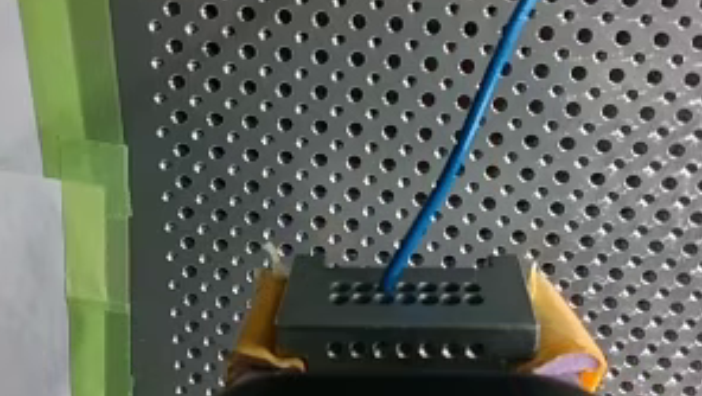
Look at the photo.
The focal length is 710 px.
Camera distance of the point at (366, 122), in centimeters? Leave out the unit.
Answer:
40.3
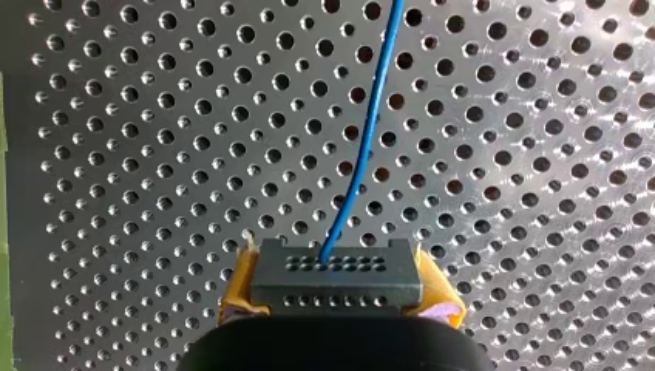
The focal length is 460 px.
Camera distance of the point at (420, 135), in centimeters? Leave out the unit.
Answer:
24.4
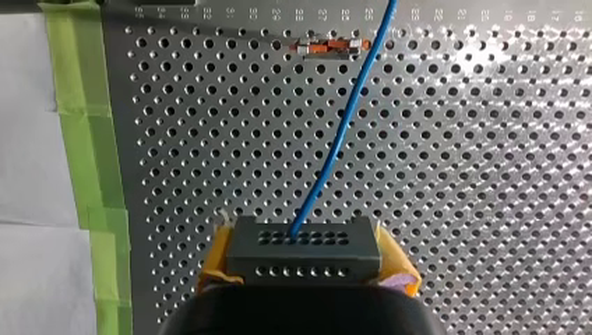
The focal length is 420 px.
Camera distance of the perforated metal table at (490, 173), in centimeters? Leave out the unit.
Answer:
40.8
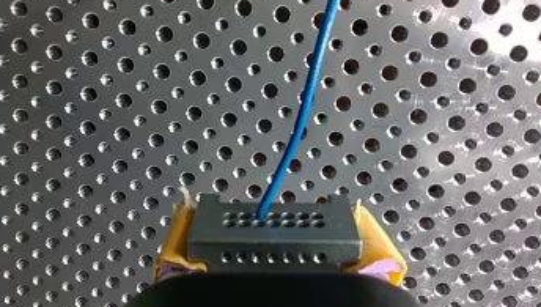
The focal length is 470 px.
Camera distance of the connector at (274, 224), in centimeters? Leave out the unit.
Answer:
11.7
